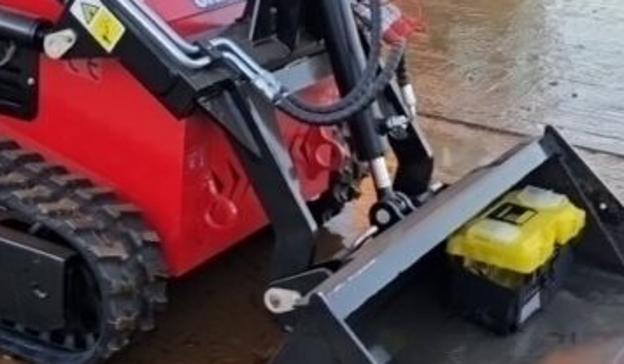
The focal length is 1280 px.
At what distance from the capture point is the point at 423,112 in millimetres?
4618

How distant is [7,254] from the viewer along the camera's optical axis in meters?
2.69

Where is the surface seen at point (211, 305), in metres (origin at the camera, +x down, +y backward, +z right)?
(0.30, -3.14, -0.25)

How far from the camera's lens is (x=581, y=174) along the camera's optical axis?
3.20 m

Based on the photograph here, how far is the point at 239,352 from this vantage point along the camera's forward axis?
9.64 feet

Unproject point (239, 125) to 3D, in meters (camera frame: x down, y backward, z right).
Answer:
(-0.12, -2.64, -0.15)

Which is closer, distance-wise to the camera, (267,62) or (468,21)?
(267,62)

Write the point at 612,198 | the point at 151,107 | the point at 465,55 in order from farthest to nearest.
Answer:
the point at 465,55 → the point at 612,198 → the point at 151,107

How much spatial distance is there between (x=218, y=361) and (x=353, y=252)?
19.7 inches

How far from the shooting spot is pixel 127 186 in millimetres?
2804

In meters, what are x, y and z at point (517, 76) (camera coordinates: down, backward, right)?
(-0.42, -5.15, 0.80)

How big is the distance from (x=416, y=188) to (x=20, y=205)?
98 centimetres

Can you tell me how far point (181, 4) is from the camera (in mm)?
2916

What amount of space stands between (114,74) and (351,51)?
514 mm

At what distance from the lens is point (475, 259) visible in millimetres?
2837

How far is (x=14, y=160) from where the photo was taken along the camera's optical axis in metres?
2.82

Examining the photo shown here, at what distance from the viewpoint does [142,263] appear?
2.67m

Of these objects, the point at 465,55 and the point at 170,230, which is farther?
the point at 465,55

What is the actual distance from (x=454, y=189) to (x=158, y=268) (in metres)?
0.68

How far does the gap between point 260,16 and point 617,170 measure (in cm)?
178

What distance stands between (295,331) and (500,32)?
12.0 ft

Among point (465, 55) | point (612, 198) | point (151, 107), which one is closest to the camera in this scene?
point (151, 107)
